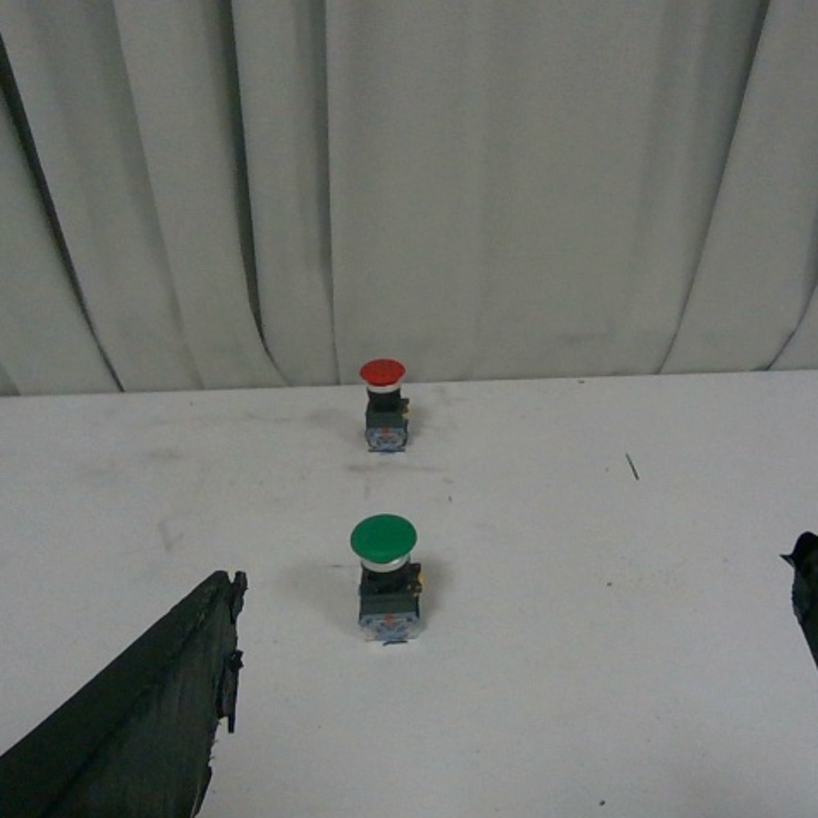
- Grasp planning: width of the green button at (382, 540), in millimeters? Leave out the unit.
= 37
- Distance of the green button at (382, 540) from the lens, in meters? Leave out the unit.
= 0.391
